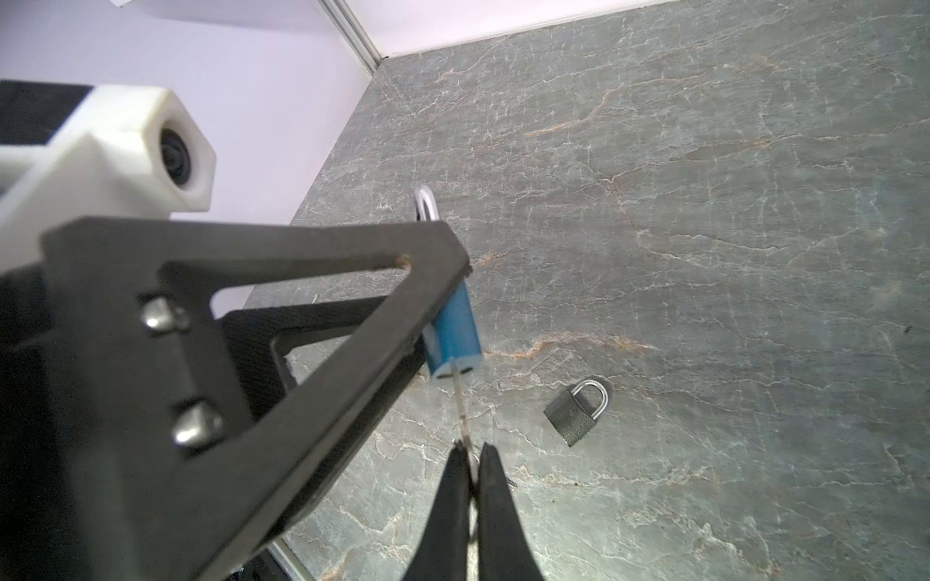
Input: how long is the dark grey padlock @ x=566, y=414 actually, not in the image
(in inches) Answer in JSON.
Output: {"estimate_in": 2.0}
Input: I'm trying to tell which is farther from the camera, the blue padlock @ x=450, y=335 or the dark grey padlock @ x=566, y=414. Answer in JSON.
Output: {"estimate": "dark grey padlock"}
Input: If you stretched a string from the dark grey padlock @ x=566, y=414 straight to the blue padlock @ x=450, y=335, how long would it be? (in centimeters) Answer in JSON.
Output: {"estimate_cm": 21.4}
